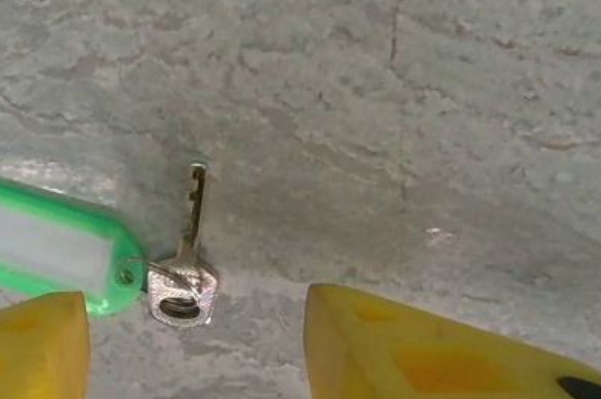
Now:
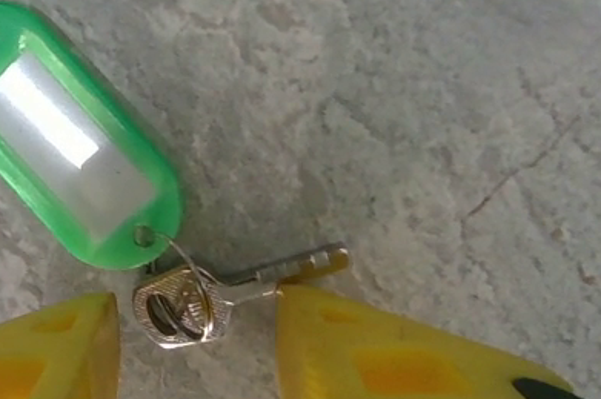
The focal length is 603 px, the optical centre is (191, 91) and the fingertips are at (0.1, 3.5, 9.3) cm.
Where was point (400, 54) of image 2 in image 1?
out of view
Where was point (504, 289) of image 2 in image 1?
[459, 92]
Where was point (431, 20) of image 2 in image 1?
out of view
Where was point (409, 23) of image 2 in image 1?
out of view
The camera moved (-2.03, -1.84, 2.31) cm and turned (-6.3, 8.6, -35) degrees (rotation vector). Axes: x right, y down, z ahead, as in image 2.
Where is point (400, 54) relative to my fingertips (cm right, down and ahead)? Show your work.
In image 1: out of view, so can't triangulate
Depth ≈ 8.4 cm
Right of the camera = (x - centre x) × depth / focal length = (400 - 191) × 8.4 / 603 = 2.9 cm
Down from the camera = (y - centre y) × depth / focal length = (54 - 91) × 8.4 / 603 = -0.5 cm
From the fingertips = (right, down, depth) - fingertips = (2.9, -0.5, 8.4) - (0.1, 3.5, 9.3) = (2.8, -4.0, -0.9) cm
Is that point where the fingertips would close? no
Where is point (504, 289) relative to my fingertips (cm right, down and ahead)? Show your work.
In image 1: (459, 92)
Lens distortion: small
Without the rotation = (459, 92) rotated by (6.3, -8.6, 35) degrees = (334, 150)
Parallax in x = 334 - 504 = -170 px
Pixels from centre = 334 - 191 = 143 px
Depth = (focal length × move right - pixels from centre × move ahead) / parallax = (603 × (-2.03) - 143 × 2.31) / (-170) = (-1224.09 - 330.33) / (-170) = -1554.42 / (-170) = 9.1 cm
Right of the camera = (x - centre x) × depth / focal length = (504 - 191) × 9.1 / 603 = 4.7 cm
Down from the camera = (y - centre y) × depth / focal length = (289 - 91) × 9.1 / 603 = 3.0 cm
From the fingertips = (right, down, depth) - fingertips = (4.7, 3.0, 9.1) - (0.1, 3.5, 9.3) = (4.6, -0.5, -0.2) cm
Is that point where the fingertips would close? maybe
